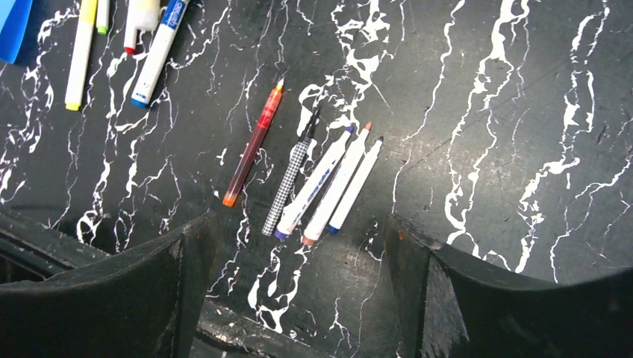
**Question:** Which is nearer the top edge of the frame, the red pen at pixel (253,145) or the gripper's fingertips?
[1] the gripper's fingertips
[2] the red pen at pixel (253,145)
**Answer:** 2

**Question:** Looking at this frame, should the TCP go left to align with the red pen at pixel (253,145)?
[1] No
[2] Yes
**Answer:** 2

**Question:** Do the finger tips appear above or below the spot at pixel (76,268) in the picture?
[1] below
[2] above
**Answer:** 2

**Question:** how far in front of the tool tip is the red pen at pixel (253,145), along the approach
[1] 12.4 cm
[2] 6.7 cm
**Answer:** 1

